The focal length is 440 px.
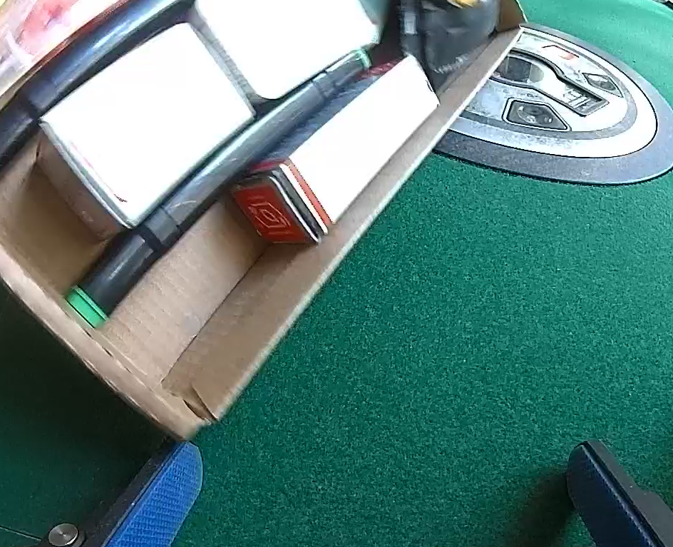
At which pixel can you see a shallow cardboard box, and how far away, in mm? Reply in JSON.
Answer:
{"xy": [219, 351], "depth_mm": 117}

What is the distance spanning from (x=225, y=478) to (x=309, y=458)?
0.082 feet

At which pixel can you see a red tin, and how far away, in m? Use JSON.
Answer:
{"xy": [279, 210], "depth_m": 0.127}

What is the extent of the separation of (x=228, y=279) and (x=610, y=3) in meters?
0.575

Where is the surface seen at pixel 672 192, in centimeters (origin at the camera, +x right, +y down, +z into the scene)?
(16.6, -4.7, 17.2)

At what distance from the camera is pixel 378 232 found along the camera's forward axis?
0.164 m

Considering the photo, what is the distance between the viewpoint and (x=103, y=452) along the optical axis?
0.388 feet

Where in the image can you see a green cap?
(87, 306)

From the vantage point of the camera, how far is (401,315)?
0.460 ft

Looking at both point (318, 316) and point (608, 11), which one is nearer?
point (318, 316)

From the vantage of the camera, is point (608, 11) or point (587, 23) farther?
point (608, 11)

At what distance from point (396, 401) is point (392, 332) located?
0.92 inches

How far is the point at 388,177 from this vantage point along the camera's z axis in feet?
0.476

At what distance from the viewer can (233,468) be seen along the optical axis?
0.113 m

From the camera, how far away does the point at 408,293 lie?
0.145 meters

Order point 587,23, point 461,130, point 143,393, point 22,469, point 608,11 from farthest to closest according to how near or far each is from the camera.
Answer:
point 608,11
point 587,23
point 461,130
point 22,469
point 143,393

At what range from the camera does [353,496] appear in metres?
0.106

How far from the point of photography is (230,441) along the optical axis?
0.389 feet

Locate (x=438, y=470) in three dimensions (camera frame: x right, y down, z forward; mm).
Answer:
(27, 53, 108)

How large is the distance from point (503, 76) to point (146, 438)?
262 mm
